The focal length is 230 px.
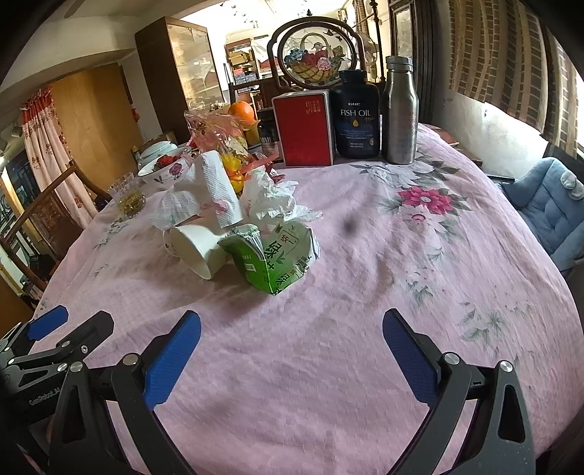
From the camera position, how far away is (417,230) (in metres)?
0.240

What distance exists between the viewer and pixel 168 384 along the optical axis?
6.9cm

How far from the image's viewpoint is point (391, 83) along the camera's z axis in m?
0.293

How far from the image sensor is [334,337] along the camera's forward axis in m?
0.173

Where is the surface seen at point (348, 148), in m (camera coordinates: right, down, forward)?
(0.106, -0.193, 0.396)

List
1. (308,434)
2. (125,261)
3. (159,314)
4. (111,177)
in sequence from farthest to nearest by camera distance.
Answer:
(111,177), (125,261), (159,314), (308,434)

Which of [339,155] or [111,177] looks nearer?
[339,155]

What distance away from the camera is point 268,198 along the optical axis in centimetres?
22.5

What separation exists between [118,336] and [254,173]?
0.846 feet

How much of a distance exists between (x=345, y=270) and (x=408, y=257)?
0.070 m

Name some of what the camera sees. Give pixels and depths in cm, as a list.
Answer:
- crushed green drink carton (272, 256): 21.8 cm

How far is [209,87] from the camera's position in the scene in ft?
8.516

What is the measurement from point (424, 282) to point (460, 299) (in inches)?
1.69

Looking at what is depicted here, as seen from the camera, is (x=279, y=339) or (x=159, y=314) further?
(x=159, y=314)

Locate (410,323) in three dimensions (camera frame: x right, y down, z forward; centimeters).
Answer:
(9.9, 6.3, 16.5)

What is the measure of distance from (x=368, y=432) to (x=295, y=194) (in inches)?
12.20

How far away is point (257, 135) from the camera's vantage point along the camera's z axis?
0.508 metres

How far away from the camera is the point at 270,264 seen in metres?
0.210
